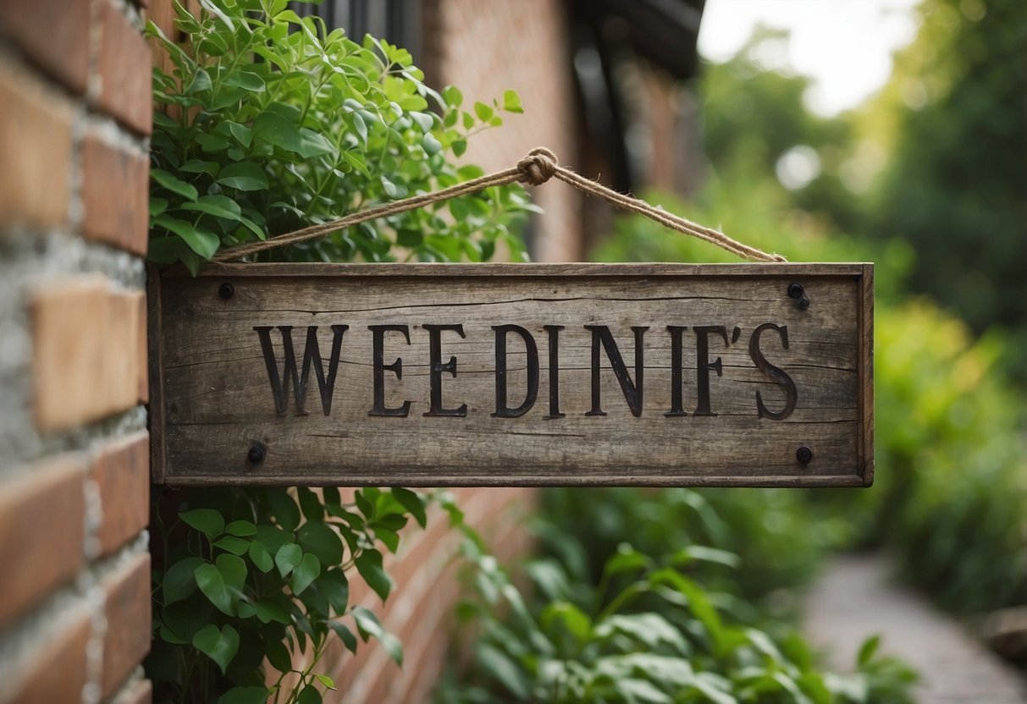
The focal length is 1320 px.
What length does the wood plank have, in centimetres? Answer: 44 cm
What's the real length of the twine hanging rope at pixel column 510, row 176, longest dimension, in centimetres? Answer: 37 cm
Camera-wise, the twine hanging rope at pixel column 510, row 176 or the red brick at pixel column 86, row 352, which is closer? Answer: the red brick
how long is the sign frame
In centimetres, please. Answer: 44 cm
